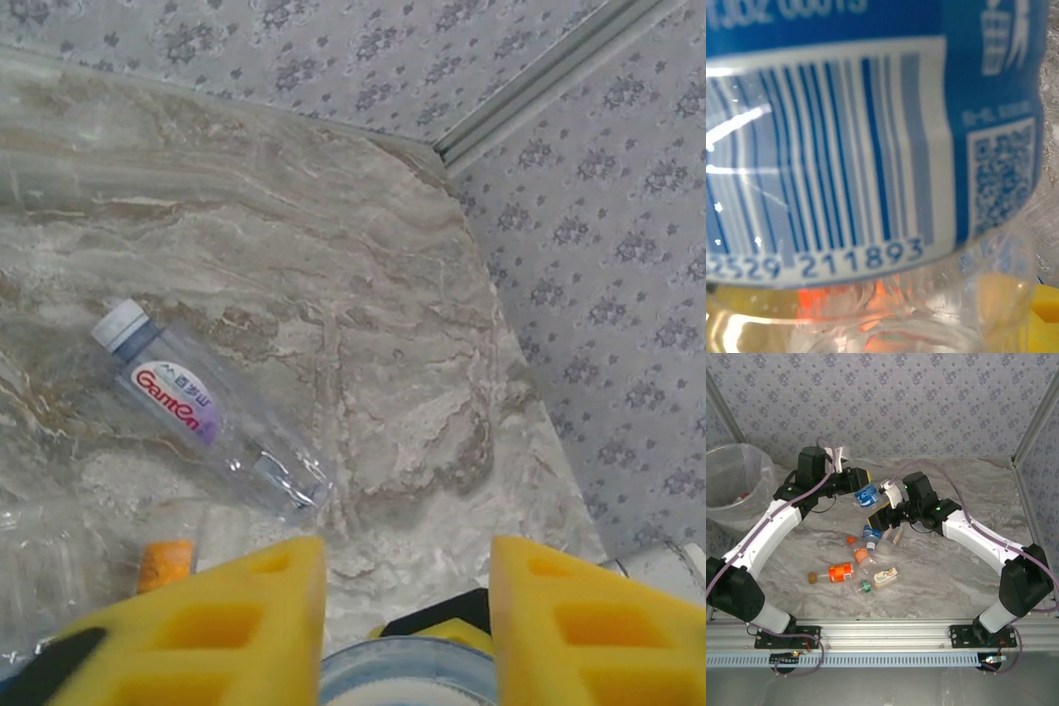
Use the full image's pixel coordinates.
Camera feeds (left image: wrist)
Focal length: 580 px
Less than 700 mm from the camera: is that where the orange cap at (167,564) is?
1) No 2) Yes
2
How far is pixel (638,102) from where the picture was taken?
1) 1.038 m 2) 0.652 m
2
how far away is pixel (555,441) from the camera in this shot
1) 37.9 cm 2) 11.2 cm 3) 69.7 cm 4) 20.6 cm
3
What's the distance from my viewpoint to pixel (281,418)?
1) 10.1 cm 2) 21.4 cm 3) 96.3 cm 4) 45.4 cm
4
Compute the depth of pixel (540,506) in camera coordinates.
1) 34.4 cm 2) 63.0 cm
2
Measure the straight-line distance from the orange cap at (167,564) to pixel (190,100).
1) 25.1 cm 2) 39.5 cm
2
